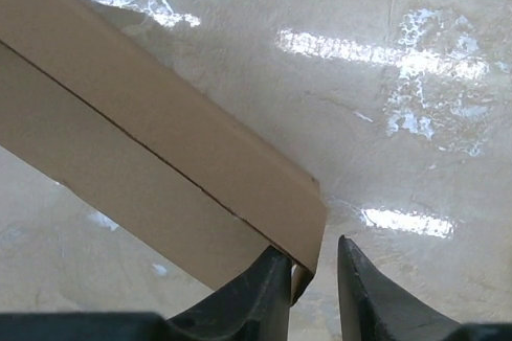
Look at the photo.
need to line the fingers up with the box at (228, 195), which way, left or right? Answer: left
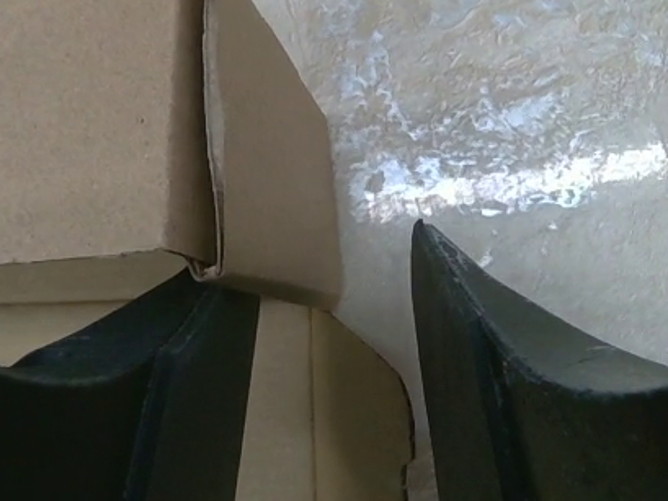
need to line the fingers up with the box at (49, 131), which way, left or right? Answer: left
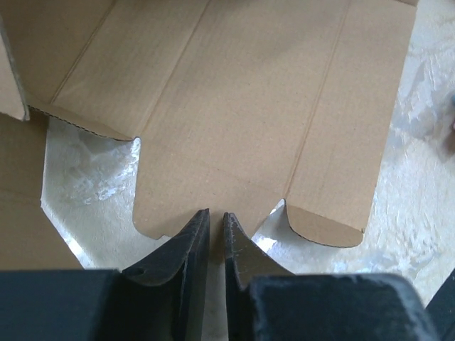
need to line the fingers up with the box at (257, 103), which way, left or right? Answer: right
